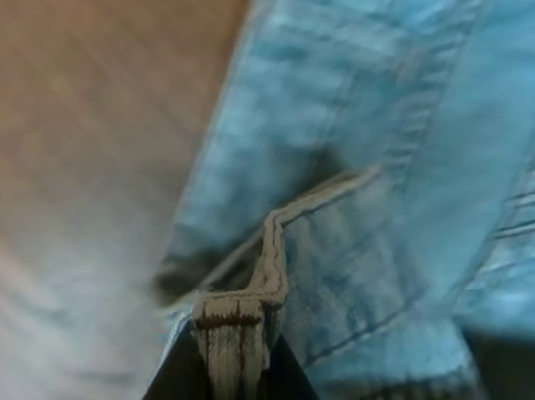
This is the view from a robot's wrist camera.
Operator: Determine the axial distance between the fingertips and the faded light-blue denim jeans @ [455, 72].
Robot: 0.081 m.
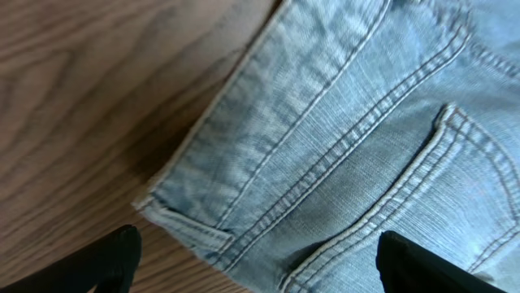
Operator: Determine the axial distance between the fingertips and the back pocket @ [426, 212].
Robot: 0.062 m.
